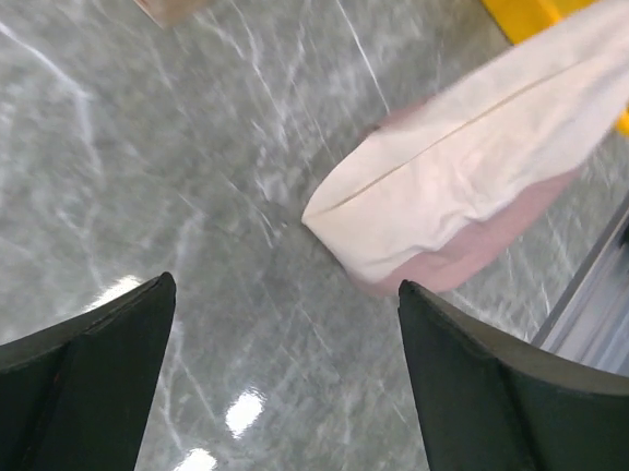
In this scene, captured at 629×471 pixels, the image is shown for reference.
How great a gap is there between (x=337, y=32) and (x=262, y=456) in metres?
0.380

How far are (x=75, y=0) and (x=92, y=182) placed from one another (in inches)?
5.98

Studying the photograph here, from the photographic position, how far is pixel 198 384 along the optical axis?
0.324 meters

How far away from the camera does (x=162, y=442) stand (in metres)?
0.311

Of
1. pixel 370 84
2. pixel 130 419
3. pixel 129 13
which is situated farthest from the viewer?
pixel 370 84

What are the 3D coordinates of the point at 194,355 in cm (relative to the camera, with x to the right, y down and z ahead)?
(-9.2, 9.3, 32.7)

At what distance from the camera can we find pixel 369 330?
1.220 ft

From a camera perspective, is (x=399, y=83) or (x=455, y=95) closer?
(x=455, y=95)

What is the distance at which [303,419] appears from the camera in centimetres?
34.4

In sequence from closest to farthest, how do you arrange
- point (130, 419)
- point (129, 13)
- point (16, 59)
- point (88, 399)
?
point (88, 399)
point (130, 419)
point (16, 59)
point (129, 13)

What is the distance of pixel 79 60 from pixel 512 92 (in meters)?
0.321

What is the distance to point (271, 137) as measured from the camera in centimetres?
37.1

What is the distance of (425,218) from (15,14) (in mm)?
350

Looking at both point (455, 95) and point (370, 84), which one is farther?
point (370, 84)

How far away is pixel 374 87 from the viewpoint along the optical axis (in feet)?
1.347

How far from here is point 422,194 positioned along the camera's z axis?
310 millimetres

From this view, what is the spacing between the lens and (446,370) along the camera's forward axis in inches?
3.89

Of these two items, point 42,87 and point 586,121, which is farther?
point 42,87

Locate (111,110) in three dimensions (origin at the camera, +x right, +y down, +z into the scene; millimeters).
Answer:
(-161, -99, 334)

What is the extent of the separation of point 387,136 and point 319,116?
94mm

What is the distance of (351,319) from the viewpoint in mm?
368

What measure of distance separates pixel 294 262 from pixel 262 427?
0.134 meters

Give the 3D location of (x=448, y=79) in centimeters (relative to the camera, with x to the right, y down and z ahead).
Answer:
(13.7, -16.0, 43.9)
